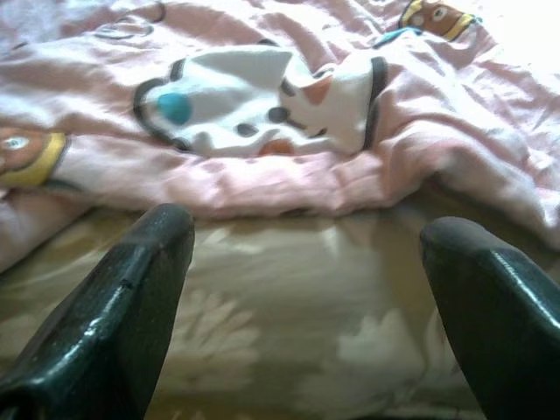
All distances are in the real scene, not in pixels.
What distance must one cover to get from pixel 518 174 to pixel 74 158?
0.275m

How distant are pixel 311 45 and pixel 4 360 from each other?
348mm

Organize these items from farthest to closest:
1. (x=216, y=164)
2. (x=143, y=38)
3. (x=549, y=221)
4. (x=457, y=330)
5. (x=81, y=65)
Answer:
(x=143, y=38) → (x=81, y=65) → (x=216, y=164) → (x=549, y=221) → (x=457, y=330)

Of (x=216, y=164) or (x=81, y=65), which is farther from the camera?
(x=81, y=65)

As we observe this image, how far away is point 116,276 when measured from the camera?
0.063 metres

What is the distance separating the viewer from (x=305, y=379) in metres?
0.231

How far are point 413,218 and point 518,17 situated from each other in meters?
0.266

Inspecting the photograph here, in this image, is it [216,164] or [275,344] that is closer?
[275,344]

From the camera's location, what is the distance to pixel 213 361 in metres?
0.226

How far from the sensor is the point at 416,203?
240 mm

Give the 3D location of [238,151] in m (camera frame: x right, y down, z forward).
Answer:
(-0.033, -0.044, 0.263)

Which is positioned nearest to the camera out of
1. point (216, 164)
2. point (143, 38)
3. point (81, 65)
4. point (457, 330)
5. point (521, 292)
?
point (521, 292)

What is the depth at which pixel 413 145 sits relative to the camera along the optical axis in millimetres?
202

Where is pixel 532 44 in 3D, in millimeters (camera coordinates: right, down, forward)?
(224, -149, 313)

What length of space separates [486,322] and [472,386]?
0.060 feet

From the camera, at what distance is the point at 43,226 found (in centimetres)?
23.4

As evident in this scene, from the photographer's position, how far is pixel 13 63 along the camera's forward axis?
27.3 cm

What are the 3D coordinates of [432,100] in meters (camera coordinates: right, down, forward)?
(0.097, -0.071, 0.225)

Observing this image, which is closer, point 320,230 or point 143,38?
point 320,230

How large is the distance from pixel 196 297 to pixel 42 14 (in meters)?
0.377

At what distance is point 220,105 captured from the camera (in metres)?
0.278

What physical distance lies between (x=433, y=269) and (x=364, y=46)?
29.9 cm

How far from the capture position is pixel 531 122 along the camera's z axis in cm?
25.6
